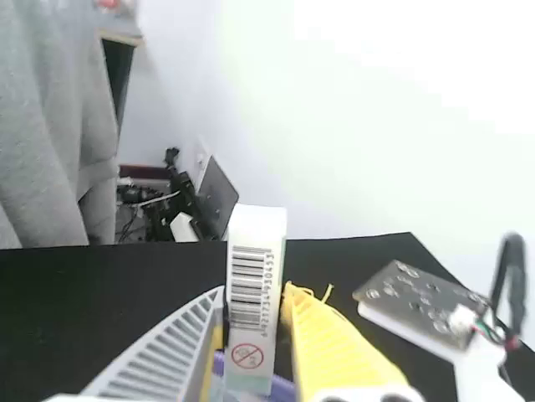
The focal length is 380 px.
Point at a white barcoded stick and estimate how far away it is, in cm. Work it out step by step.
Position in the image: (255, 275)
Opposite edges: (226, 298), (279, 302)
Size in the image = sqrt((279 - 226)^2 + (302 - 298)^2) = 53 px
Real size: about 1.9 cm
Distance from the camera = focal length * real size / size in the image = 380 * 1.9 / 53 = 13.6 cm
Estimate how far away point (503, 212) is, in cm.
61.3
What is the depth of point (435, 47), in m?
0.702
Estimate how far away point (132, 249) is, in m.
0.449
